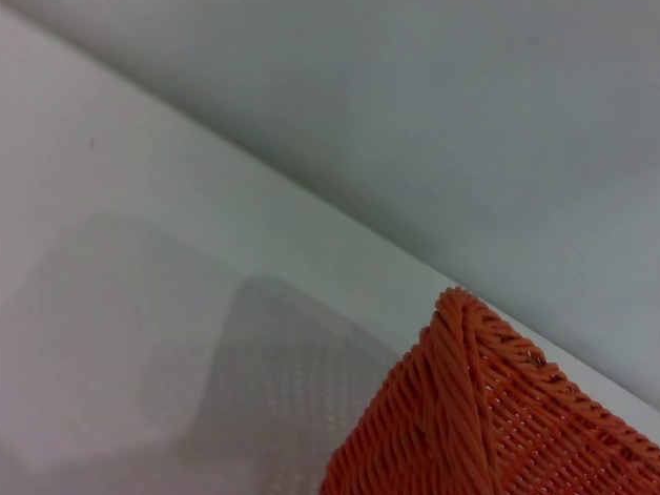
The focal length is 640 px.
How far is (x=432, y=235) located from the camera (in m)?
0.457

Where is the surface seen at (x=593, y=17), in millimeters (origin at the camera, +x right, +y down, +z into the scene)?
(117, -103, 291)

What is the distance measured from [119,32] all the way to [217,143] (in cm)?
7.7

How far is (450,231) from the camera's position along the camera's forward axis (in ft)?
1.479

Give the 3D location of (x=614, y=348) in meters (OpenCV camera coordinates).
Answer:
(0.239, 0.085, 0.547)

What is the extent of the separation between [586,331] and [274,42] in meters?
0.358

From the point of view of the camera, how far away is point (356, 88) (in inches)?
13.97

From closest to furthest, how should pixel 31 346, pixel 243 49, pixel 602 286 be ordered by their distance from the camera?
pixel 31 346 → pixel 243 49 → pixel 602 286

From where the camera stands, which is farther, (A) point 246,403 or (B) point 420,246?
(B) point 420,246

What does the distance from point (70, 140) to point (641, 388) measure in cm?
53.5

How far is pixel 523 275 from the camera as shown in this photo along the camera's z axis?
0.482 m

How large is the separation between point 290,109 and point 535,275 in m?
0.228

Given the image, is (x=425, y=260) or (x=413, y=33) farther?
(x=425, y=260)

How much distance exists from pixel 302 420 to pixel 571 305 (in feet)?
0.905

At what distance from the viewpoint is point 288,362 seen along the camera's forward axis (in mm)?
330

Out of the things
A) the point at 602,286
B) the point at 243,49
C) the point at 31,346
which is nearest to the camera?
the point at 31,346

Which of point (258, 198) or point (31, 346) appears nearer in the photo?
point (31, 346)

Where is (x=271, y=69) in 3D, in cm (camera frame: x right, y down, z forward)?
(-3.2, -9.8, 35.3)

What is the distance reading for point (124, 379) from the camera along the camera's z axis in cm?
26.7

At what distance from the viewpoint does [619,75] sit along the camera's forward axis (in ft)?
1.031

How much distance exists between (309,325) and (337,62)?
14.2cm

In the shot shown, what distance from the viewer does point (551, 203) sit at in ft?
1.334

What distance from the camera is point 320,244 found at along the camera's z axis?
0.387 metres
